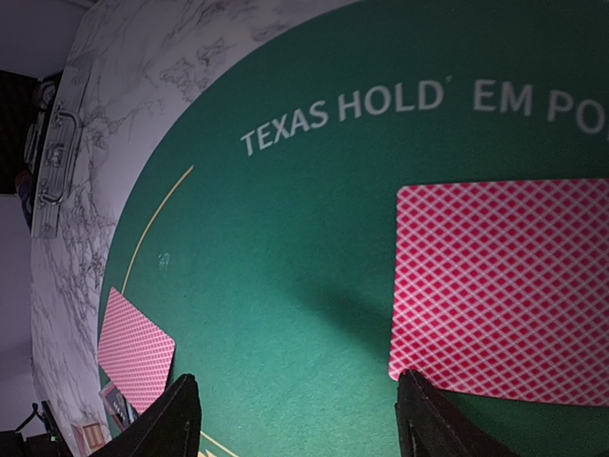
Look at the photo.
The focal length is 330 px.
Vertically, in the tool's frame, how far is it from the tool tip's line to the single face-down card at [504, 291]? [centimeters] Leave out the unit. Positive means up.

3.7

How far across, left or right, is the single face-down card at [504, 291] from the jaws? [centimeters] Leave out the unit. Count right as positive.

5.7

